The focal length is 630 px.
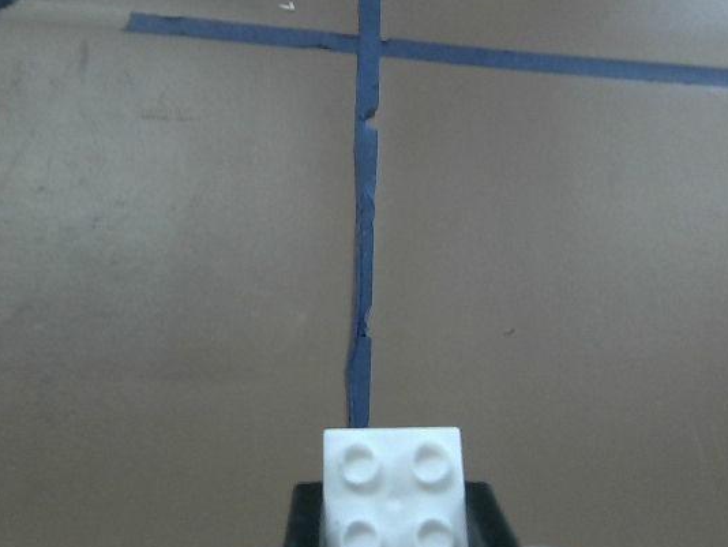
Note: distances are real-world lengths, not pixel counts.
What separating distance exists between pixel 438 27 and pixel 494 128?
5.6 cm

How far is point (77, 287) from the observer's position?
0.233 m

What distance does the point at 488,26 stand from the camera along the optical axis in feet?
0.974

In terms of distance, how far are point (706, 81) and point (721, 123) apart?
0.073 feet

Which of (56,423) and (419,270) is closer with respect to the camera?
(56,423)

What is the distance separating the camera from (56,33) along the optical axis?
10.51 inches

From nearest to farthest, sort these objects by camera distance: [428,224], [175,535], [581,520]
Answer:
1. [175,535]
2. [581,520]
3. [428,224]

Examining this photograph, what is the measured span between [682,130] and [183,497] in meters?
0.261

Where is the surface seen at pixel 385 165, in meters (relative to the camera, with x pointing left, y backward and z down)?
(-0.009, -0.266, -0.045)

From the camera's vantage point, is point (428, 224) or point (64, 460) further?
point (428, 224)

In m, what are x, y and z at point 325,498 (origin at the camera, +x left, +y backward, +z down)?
(0.009, -0.144, 0.052)

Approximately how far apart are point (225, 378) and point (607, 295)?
0.509 feet

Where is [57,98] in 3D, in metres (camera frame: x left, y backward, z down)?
(0.125, -0.257, -0.071)

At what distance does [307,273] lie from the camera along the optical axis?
0.246 m

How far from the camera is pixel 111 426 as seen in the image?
0.716ft

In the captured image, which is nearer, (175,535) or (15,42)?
(175,535)

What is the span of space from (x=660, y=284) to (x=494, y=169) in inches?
3.27

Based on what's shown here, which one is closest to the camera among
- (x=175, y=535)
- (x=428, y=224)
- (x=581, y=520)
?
(x=175, y=535)

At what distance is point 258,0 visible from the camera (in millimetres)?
285

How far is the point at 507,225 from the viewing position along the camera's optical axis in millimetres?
264

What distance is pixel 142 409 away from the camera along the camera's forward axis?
0.221m

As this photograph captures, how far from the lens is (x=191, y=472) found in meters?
0.216

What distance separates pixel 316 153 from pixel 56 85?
111 mm
